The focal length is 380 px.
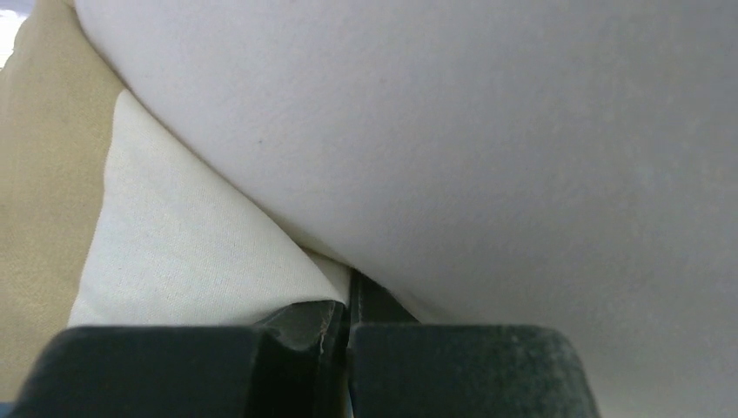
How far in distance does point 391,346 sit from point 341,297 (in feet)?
0.223

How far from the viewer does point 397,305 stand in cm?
9.3

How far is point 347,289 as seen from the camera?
0.106 metres

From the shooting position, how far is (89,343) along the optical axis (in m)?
0.033

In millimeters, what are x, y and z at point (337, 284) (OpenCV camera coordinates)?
(-10, 20, 105)

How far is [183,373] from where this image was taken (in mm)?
31

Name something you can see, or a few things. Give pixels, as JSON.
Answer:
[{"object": "pillow", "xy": [487, 131]}, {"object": "pillowcase", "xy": [191, 261]}]

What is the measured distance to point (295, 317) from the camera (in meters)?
0.084

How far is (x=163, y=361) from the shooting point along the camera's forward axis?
3.1 centimetres

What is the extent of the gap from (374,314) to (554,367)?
5.6cm

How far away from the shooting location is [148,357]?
0.104 feet

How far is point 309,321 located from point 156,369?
0.169ft

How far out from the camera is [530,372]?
0.102ft

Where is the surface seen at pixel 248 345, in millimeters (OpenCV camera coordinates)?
(-11, 12, 33)
